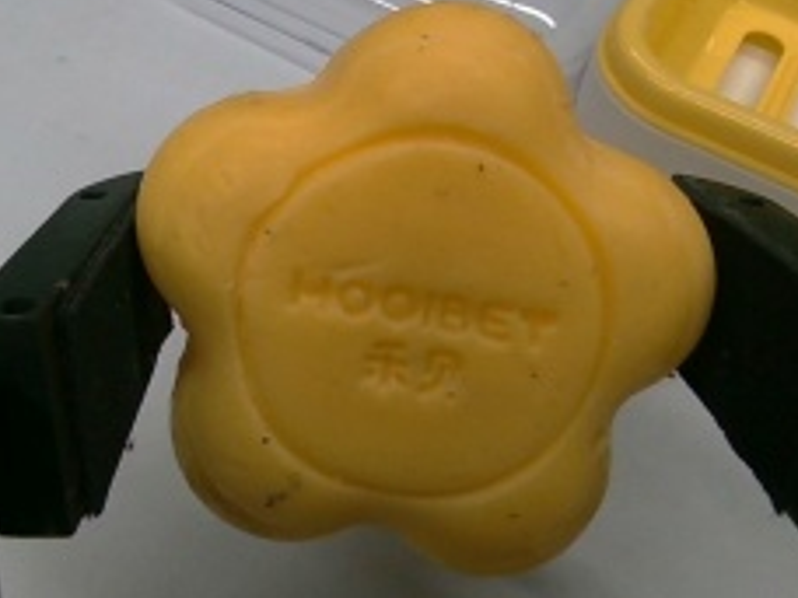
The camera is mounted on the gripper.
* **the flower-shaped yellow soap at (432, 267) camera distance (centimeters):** 7.0
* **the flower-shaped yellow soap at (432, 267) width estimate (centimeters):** 5.2
